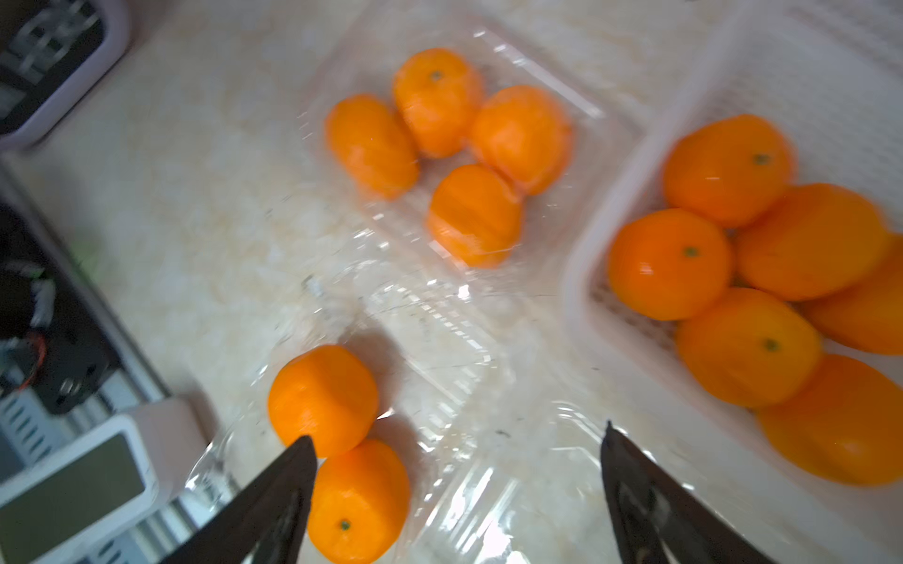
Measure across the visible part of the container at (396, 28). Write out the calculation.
True size: about 21.2 cm
Edge pixels: (391, 240), (528, 47)
Size in the image = sqrt((528 - 391)^2 + (240 - 47)^2) = 237 px
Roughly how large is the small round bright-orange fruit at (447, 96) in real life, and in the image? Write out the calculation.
True size: about 6.6 cm
Edge pixels: (404, 119), (481, 80)
Size in the image = sqrt((481 - 404)^2 + (119 - 80)^2) = 86 px
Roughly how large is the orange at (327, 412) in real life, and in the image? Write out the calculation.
True size: about 7.1 cm
Edge pixels: (300, 356), (347, 451)
Size in the image = sqrt((347 - 300)^2 + (451 - 356)^2) = 106 px
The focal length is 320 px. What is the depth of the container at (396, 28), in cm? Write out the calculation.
Depth = focal length * true size / size in the image = 320 * 21.2 / 237 = 28.6 cm
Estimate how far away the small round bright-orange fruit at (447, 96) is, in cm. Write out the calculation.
Depth = focal length * true size / size in the image = 320 * 6.6 / 86 = 24.6 cm
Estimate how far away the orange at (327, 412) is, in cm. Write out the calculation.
Depth = focal length * true size / size in the image = 320 * 7.1 / 106 = 21.4 cm
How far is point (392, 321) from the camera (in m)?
0.28
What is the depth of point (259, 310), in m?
0.29
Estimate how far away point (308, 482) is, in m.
0.09
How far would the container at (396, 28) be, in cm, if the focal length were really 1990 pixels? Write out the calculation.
Depth = focal length * true size / size in the image = 1990 * 21.2 / 237 = 178.0 cm
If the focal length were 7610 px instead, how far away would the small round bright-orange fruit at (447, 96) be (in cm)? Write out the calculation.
Depth = focal length * true size / size in the image = 7610 * 6.6 / 86 = 584.0 cm
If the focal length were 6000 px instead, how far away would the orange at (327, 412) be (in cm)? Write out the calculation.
Depth = focal length * true size / size in the image = 6000 * 7.1 / 106 = 401.9 cm
